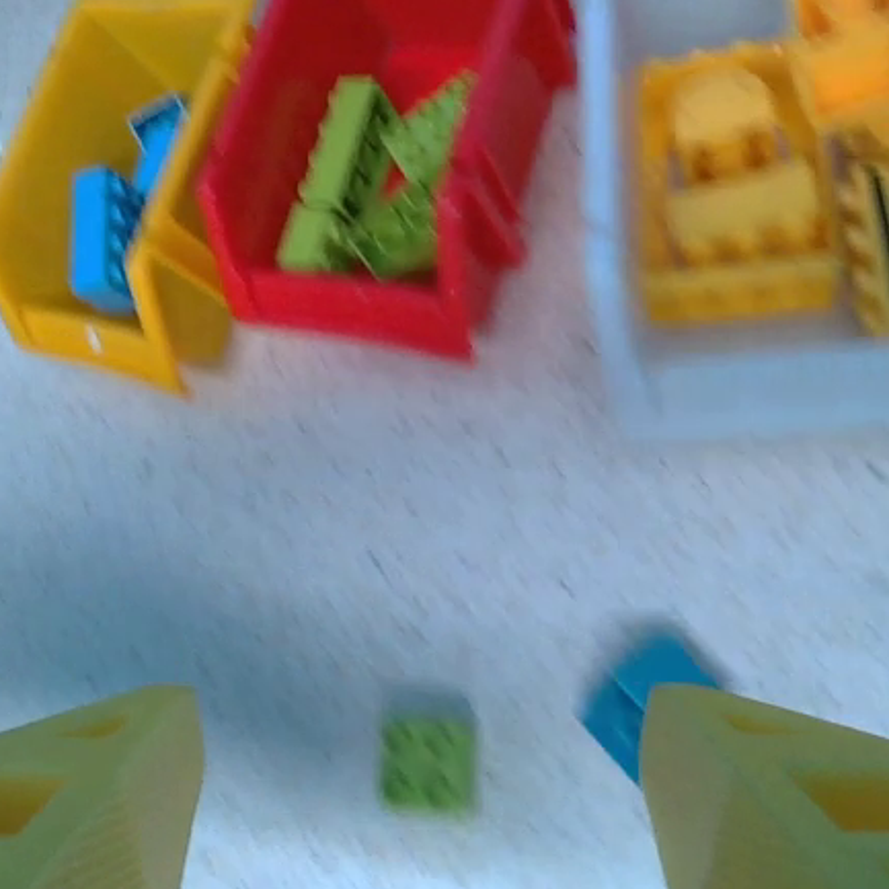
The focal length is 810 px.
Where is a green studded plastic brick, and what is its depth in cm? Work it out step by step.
Position in the image: (430, 756)
Edges: (382, 766), (475, 766)
Apparent size = 475 - 382 = 93 px
Actual size ≈ 3.3 cm
Depth = focal length · actual size / apparent size = 810 · 3.3 / 93 = 28.7 cm
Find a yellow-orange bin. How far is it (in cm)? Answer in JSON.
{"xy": [128, 50], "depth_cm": 41.9}
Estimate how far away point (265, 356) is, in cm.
39.1
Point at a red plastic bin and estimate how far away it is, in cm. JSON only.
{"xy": [411, 7], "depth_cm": 37.9}
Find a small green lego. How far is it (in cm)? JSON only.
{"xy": [419, 140], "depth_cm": 36.2}
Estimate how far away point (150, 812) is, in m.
0.078
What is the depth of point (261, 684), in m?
0.342
